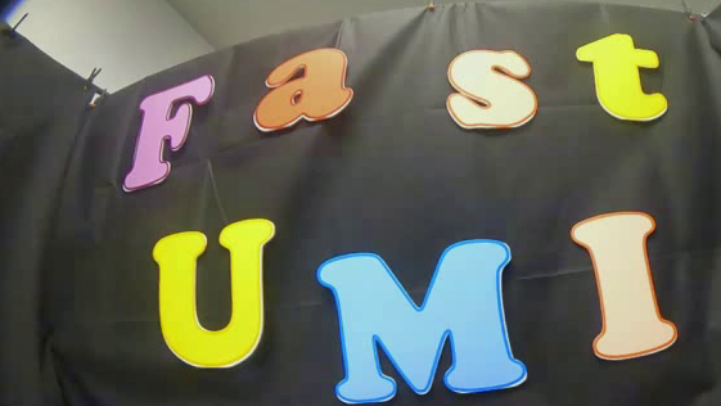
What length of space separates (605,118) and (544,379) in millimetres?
603

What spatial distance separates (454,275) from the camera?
2.251 ft

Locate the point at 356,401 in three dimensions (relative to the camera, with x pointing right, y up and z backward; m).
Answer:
(-0.032, -0.387, -0.658)

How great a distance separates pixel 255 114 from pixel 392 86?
308 mm

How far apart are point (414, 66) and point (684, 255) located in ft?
2.368

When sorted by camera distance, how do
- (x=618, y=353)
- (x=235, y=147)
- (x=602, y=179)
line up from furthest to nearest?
1. (x=235, y=147)
2. (x=602, y=179)
3. (x=618, y=353)

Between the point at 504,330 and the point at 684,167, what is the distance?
1.730 feet

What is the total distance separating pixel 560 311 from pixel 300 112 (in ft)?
2.253

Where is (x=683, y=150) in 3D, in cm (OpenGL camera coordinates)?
(63.2, 15.6, -64.9)

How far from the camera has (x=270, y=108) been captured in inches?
34.87

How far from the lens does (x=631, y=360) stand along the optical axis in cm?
54.0

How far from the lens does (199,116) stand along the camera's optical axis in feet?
3.094

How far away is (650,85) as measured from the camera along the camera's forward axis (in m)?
0.731

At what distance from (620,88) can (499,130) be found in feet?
1.007

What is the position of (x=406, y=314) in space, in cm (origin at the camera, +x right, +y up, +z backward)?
(7.5, -21.5, -68.5)

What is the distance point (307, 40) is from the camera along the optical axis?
95.5 centimetres

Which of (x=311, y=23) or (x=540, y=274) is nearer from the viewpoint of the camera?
(x=540, y=274)

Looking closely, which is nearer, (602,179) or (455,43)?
(602,179)

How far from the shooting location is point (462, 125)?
31.10 inches

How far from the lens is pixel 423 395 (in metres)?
0.628

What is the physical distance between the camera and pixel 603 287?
1.980 ft

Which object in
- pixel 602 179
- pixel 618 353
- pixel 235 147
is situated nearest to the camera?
pixel 618 353

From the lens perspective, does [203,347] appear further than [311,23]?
No
